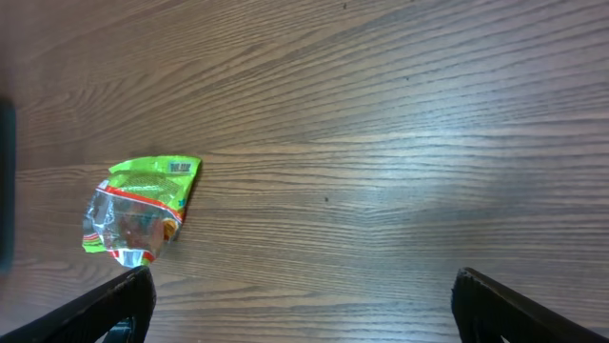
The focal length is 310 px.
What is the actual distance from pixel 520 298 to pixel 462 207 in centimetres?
22.4

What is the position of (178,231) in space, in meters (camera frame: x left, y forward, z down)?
(0.163, 0.408, 0.081)

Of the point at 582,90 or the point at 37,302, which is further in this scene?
the point at 37,302

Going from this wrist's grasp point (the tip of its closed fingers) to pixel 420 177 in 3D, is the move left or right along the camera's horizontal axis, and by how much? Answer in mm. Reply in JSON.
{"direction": "right", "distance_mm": 111}

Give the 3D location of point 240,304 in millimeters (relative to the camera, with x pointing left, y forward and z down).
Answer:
(74, 370, 162)

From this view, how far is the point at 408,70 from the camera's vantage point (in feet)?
0.964

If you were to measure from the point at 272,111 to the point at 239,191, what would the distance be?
0.103 metres

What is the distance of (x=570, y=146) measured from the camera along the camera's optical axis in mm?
244

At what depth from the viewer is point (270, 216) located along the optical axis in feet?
1.160

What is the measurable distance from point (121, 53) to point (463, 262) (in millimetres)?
522

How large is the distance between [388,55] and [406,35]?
0.079 feet

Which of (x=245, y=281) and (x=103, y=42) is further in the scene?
(x=103, y=42)

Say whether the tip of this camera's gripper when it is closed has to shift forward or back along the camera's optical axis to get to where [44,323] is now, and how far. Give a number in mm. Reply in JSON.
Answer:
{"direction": "back", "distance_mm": 35}

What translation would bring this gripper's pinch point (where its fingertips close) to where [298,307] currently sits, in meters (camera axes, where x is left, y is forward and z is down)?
(0.003, 0.245, 0.116)

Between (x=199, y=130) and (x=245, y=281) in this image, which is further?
(x=199, y=130)

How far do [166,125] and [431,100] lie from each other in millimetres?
335

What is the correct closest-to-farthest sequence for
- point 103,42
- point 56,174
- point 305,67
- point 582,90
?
1. point 582,90
2. point 305,67
3. point 103,42
4. point 56,174

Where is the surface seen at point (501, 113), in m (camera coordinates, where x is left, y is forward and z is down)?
(-0.172, 0.263, -0.048)

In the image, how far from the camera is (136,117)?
444 mm

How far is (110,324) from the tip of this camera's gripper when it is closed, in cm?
5.1

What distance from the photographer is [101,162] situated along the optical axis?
1.558ft

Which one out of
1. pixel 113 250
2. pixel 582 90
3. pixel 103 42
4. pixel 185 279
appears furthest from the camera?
pixel 103 42

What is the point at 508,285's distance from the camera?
26.0 cm

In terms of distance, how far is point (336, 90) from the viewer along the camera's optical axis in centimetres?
32.3

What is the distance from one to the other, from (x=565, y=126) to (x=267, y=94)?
0.279 meters

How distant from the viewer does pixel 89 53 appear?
489 millimetres

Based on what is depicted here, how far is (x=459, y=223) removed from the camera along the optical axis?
0.276m
